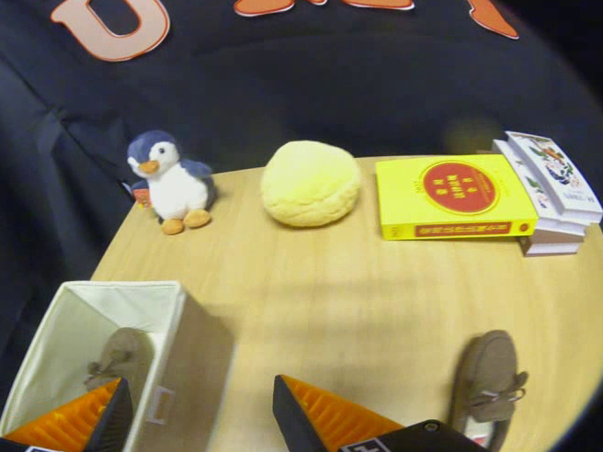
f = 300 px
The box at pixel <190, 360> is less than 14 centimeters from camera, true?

No.

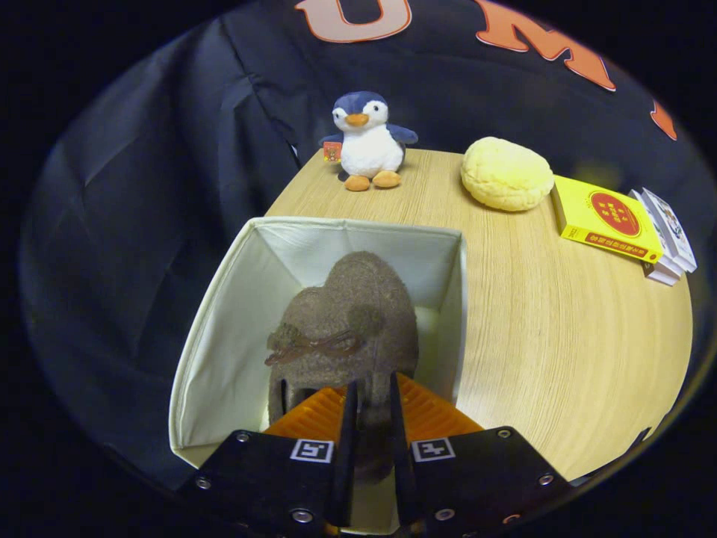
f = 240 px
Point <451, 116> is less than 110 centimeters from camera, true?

Yes.

